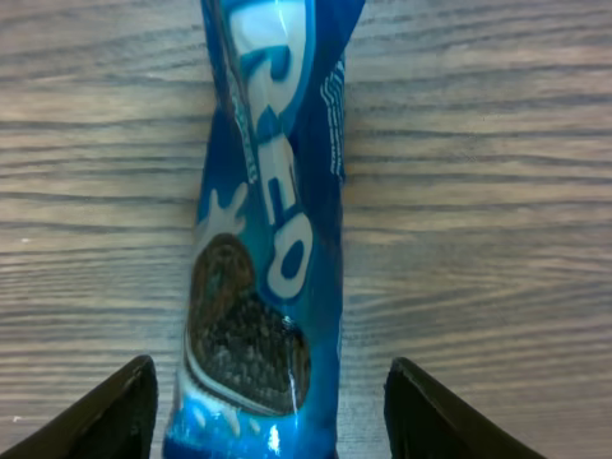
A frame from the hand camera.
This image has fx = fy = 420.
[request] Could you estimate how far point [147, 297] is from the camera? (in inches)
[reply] approx. 5.2 inches
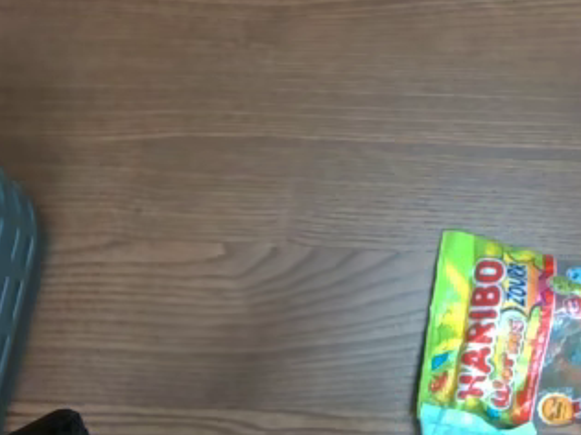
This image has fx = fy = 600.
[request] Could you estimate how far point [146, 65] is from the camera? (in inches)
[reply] approx. 20.7 inches
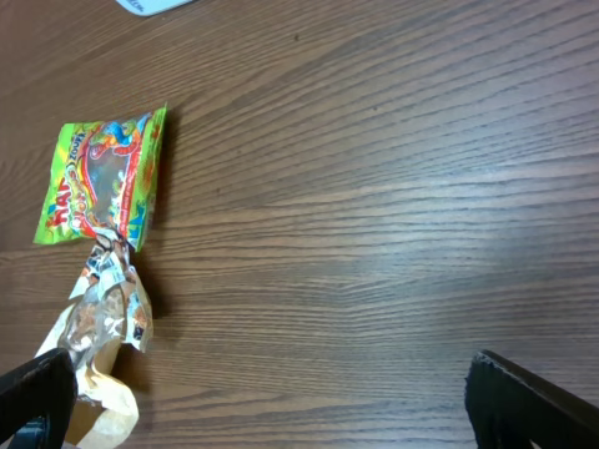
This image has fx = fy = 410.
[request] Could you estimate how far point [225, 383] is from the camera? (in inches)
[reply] approx. 14.5 inches
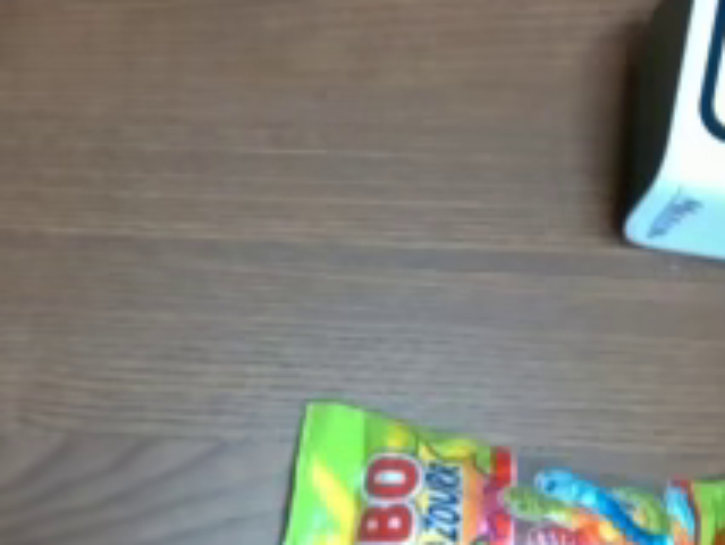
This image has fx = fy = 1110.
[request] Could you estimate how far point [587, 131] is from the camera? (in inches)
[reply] approx. 21.3 inches
